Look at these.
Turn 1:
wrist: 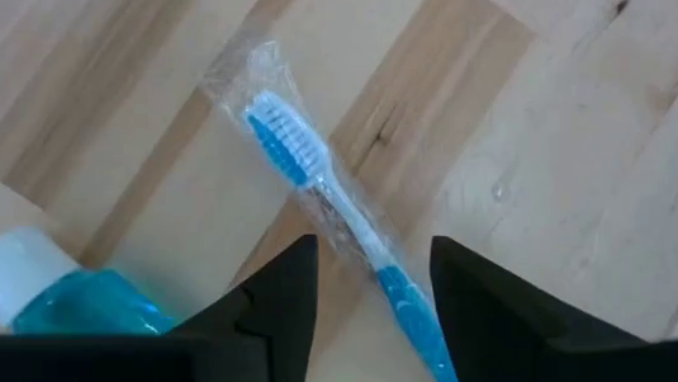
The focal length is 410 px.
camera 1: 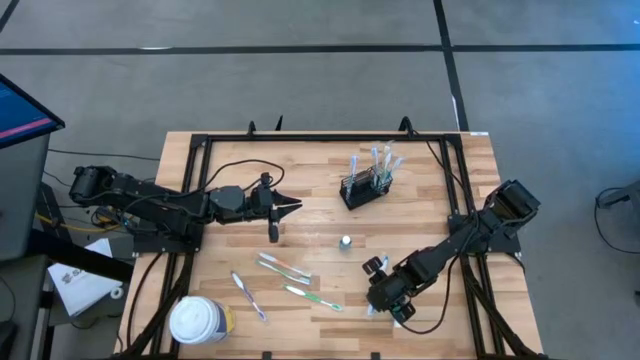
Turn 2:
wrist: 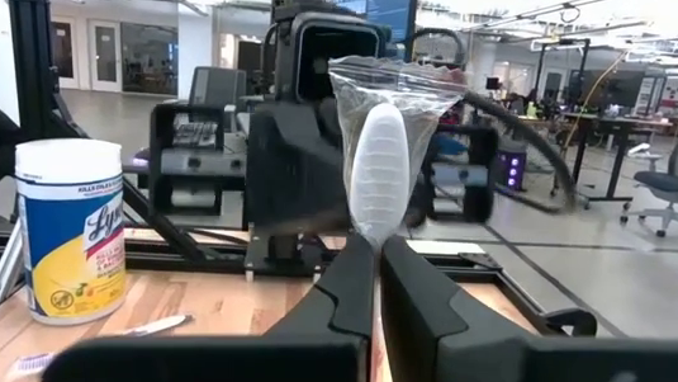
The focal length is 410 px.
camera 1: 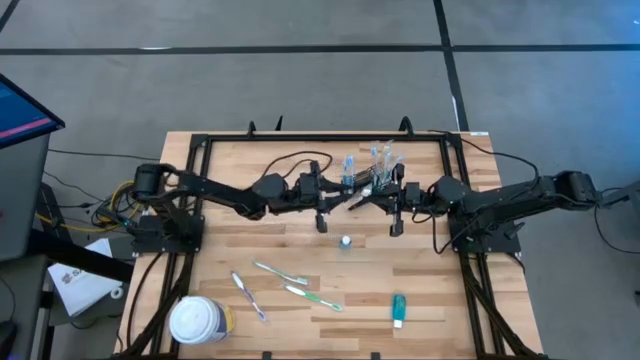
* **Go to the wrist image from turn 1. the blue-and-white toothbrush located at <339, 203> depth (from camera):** 130 mm
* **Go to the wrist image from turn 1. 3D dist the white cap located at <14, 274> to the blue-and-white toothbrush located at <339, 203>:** 90 mm
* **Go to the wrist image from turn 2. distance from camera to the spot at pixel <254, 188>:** 190 mm
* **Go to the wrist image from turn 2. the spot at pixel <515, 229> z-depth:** 3661 mm
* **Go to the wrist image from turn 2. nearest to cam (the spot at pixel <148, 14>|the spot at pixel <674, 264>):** The spot at pixel <674, 264>
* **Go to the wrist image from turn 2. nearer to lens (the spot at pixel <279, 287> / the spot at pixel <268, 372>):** The spot at pixel <268, 372>
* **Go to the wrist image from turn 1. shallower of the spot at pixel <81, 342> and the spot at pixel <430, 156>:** The spot at pixel <81, 342>
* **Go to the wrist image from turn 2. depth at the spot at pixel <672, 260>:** 3279 mm
